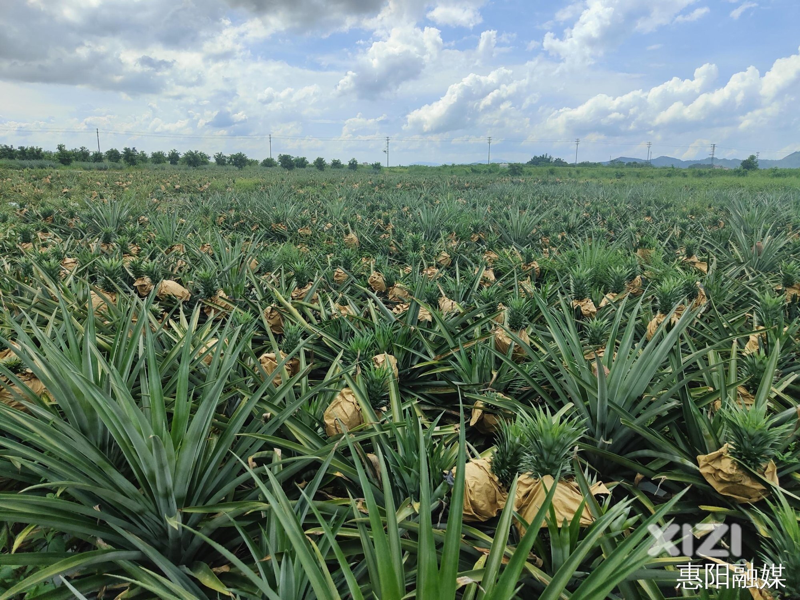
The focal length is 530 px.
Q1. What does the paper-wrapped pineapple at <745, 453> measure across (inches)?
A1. 7.8 inches

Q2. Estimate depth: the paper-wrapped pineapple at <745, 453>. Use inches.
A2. 55.3 inches

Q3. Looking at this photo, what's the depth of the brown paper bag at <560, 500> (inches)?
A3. 51.8 inches

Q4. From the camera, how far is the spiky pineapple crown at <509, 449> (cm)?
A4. 137.4 centimeters

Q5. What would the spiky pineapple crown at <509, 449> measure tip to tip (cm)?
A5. 18.6 centimeters

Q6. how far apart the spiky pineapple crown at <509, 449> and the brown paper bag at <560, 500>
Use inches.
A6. 6.6 inches

